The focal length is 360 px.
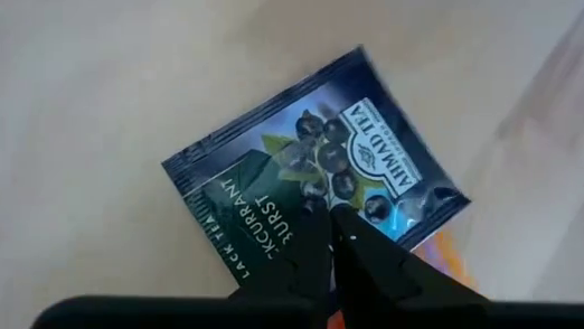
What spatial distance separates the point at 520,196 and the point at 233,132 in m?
0.116

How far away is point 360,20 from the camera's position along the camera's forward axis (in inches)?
5.31

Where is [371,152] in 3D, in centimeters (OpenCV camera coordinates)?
(2.4, -0.4, 11.0)

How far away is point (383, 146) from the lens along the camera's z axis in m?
0.112

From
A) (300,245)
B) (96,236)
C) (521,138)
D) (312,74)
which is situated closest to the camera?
(300,245)

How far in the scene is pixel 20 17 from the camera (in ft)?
0.339

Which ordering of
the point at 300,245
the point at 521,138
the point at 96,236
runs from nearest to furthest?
1. the point at 300,245
2. the point at 96,236
3. the point at 521,138

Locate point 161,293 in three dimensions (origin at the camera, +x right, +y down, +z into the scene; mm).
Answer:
(-38, 37, 104)

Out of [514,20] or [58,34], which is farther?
[514,20]

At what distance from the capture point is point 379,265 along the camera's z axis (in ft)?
0.223

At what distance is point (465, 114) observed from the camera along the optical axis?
142mm

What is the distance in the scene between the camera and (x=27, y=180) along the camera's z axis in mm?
98

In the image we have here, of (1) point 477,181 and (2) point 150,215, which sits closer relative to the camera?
(2) point 150,215

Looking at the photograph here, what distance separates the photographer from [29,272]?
0.314ft

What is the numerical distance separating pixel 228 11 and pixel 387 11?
61mm

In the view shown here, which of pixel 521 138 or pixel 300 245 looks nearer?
pixel 300 245

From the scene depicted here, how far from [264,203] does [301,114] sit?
0.096 ft

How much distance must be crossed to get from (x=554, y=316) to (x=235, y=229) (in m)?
0.078

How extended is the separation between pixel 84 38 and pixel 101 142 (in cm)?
3.3

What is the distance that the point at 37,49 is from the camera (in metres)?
0.103

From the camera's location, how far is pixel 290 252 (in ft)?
0.243

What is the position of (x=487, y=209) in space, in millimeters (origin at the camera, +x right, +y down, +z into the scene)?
(74, 17, 139)

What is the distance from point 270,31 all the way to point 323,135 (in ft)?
0.144
